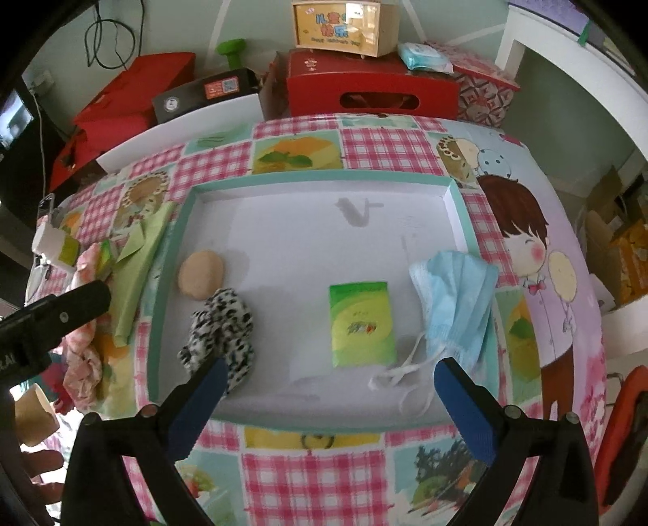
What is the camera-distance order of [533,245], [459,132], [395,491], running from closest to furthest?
[395,491], [533,245], [459,132]

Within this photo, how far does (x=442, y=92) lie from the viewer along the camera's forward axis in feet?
1.082

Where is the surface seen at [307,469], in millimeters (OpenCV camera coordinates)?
(-17, 151, 162)

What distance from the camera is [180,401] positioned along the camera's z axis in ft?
0.226

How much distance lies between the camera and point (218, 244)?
23.6cm

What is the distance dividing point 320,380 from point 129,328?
0.212 metres

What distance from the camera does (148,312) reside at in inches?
8.53

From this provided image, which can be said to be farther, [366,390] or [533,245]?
[533,245]

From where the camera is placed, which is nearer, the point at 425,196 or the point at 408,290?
the point at 408,290

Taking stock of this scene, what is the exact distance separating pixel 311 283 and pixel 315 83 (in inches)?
14.18

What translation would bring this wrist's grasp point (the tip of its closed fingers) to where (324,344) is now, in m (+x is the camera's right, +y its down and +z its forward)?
(-0.005, 0.012, 0.068)

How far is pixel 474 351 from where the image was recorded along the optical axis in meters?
0.171

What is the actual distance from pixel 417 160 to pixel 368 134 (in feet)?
0.250

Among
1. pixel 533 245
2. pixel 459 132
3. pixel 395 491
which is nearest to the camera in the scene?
pixel 395 491

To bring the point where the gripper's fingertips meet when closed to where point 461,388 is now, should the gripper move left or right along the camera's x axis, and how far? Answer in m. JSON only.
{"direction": "right", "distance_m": 0.049}

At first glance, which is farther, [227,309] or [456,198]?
[456,198]

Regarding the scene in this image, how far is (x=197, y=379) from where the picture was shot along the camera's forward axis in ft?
0.269

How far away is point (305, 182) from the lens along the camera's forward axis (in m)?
0.242

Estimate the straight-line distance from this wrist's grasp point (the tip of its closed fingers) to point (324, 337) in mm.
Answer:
71

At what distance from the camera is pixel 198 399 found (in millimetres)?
77

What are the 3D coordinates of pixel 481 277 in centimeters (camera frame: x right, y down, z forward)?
(11.9, -0.6, 16.8)

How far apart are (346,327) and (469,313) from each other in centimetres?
9.3

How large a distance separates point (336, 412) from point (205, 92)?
1.592ft

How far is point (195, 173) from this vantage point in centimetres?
28.3

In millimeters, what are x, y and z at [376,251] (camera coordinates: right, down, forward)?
(45, -31, 226)

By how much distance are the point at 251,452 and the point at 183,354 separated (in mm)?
100

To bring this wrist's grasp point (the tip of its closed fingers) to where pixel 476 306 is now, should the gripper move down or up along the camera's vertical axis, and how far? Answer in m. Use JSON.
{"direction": "up", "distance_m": 0.021}
